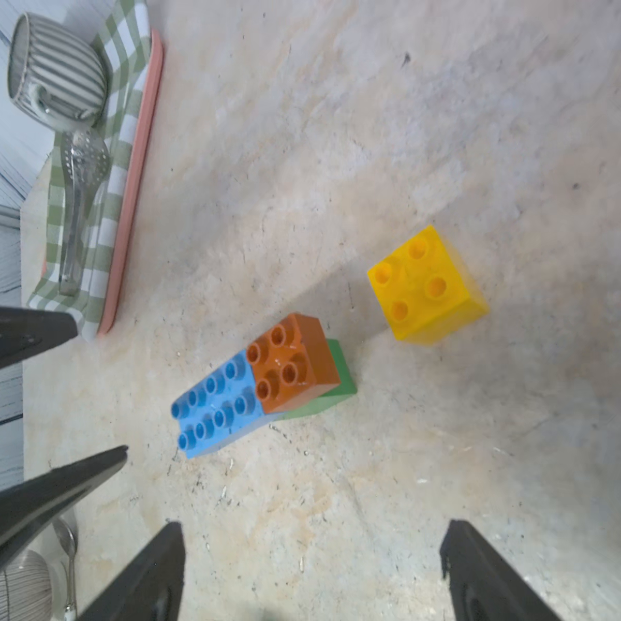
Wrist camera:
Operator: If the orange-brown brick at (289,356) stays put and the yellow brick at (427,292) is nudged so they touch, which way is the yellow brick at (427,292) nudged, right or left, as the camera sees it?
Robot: left
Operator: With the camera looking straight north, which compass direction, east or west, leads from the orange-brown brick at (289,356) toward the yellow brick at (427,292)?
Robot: east
